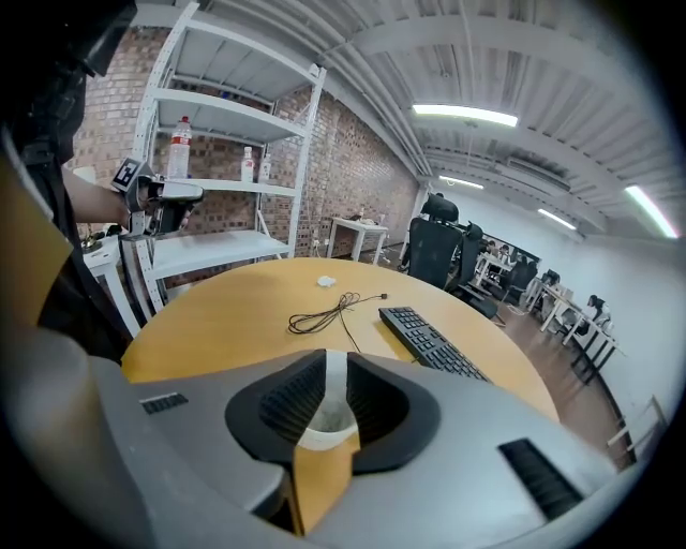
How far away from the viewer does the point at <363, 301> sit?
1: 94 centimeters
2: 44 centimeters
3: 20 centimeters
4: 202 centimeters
2
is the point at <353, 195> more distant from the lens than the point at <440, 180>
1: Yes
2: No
2
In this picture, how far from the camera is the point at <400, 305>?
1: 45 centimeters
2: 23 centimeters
1
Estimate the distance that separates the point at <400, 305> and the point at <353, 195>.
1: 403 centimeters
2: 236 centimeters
2
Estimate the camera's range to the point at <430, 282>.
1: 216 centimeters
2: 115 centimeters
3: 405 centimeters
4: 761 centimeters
2
